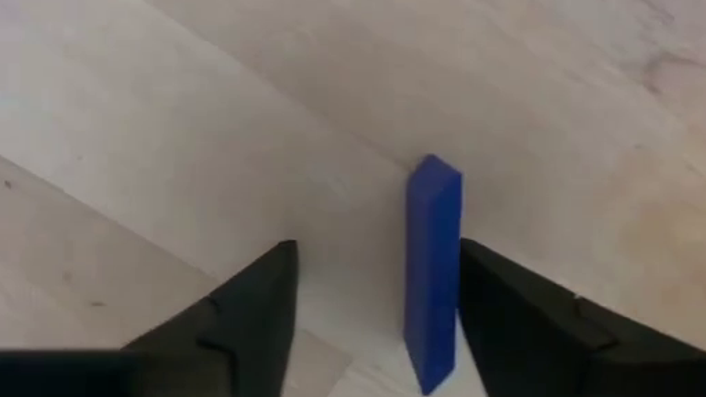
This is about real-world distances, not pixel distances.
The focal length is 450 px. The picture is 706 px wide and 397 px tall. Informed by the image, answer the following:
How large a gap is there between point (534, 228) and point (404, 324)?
39mm

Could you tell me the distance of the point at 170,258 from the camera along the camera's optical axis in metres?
0.100

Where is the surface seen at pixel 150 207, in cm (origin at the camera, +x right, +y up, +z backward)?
(-4.5, -0.2, -9.6)

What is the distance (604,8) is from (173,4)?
0.091m

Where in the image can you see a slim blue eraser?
[432,269]

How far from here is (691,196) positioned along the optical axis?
0.111 m

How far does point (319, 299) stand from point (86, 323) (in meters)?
0.055

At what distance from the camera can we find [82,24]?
3.35 inches

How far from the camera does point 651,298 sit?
0.386 ft

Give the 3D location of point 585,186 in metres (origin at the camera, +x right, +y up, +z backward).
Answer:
(0.054, 0.003, -0.107)

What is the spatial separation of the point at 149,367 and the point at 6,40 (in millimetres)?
84

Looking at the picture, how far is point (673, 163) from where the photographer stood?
108mm

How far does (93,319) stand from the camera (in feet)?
0.334

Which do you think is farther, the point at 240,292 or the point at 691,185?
the point at 691,185

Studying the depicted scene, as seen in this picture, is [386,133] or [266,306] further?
[386,133]

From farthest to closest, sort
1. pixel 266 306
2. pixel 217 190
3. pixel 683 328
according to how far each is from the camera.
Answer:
1. pixel 683 328
2. pixel 217 190
3. pixel 266 306

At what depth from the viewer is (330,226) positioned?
10.3 centimetres

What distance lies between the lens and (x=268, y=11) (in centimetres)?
8.9
